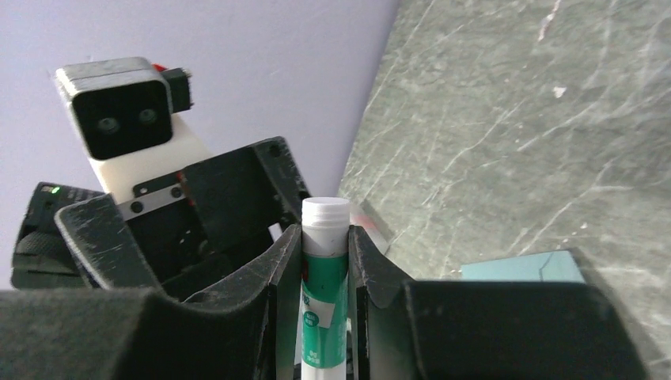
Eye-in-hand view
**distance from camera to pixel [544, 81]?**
36 centimetres

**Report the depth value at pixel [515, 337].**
3 centimetres

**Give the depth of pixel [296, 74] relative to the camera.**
57 centimetres

